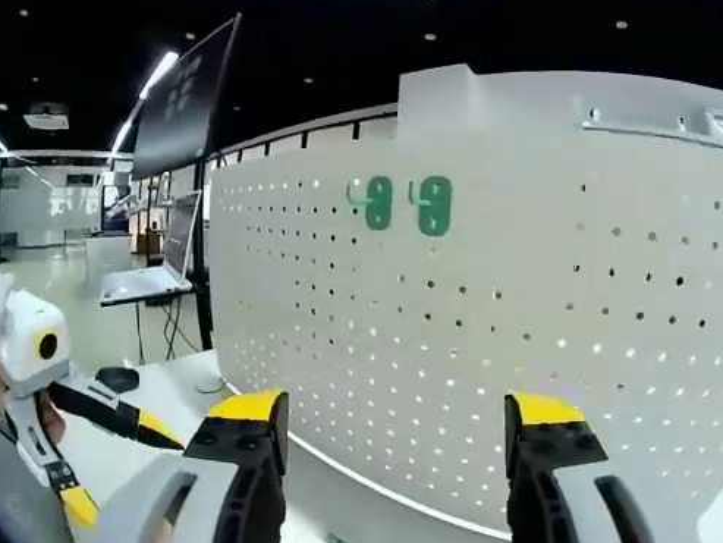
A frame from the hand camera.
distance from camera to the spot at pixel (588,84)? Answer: around 173.5 cm
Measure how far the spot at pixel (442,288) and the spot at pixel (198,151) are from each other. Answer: around 58.4 cm
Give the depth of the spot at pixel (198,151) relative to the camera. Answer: around 55.4 cm
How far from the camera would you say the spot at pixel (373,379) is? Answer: around 27.9 cm
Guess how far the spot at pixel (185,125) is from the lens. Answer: around 59.2 cm
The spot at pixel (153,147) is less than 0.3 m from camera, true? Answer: nope
